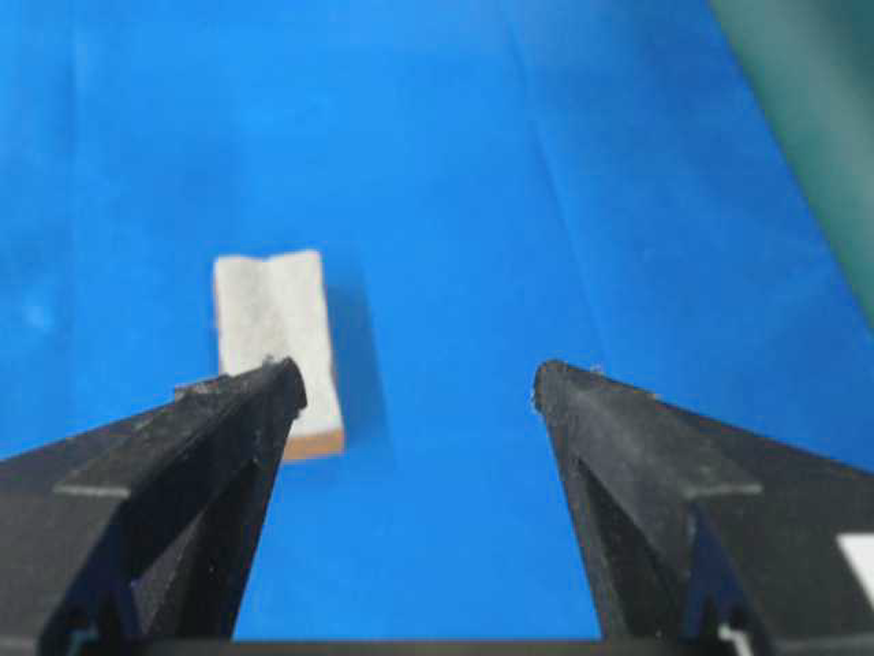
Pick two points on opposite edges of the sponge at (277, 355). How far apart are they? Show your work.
True size ≈ 5.4 cm
Edges: (220, 363), (331, 348)
Apparent size = sqrt((331 - 220)^2 + (363 - 348)^2) = 112 px
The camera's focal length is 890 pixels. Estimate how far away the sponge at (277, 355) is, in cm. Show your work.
Distance = focal length * true size / apparent size = 890 * 5.4 / 112 = 42.9 cm
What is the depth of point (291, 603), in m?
0.392
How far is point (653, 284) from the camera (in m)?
0.506
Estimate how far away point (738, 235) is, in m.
0.532
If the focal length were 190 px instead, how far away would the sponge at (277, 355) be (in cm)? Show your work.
Distance = focal length * true size / apparent size = 190 * 5.4 / 112 = 9.2 cm
